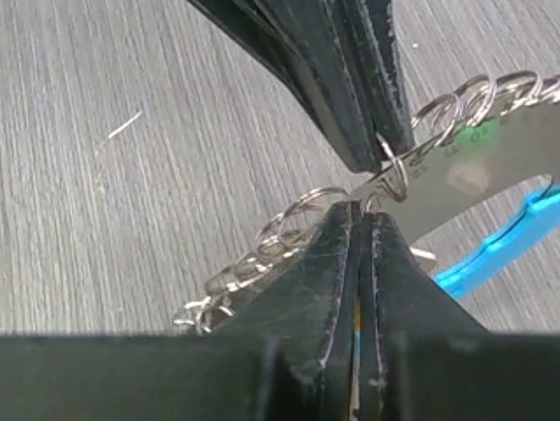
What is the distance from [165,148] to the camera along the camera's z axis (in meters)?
0.386

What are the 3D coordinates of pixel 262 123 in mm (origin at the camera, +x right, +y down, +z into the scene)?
(-9, -50, 397)

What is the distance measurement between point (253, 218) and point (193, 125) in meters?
0.068

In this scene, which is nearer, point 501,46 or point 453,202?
point 453,202

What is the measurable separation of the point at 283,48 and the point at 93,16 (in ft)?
1.006

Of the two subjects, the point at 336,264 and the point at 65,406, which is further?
the point at 336,264

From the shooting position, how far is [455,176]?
0.179 m

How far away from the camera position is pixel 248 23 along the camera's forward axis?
166 mm

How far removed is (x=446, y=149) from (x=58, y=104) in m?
0.283

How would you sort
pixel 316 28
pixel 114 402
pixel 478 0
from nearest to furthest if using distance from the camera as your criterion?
pixel 114 402 → pixel 316 28 → pixel 478 0

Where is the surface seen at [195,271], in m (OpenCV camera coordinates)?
(-0.040, 0.029, 0.351)

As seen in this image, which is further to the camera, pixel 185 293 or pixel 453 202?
pixel 185 293

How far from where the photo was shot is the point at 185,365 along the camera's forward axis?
40 millimetres

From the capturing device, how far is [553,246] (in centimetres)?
36.6

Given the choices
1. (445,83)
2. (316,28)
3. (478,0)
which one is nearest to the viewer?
(316,28)

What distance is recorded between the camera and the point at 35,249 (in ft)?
1.159

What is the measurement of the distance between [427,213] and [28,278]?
226 mm

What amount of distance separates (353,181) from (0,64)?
21.2 cm

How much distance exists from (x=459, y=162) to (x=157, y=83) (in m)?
0.268

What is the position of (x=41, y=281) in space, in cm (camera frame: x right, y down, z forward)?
(-11.2, 3.3, 34.6)

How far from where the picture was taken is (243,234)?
362 millimetres

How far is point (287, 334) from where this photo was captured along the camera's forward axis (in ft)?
0.274

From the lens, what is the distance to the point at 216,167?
38.1 cm
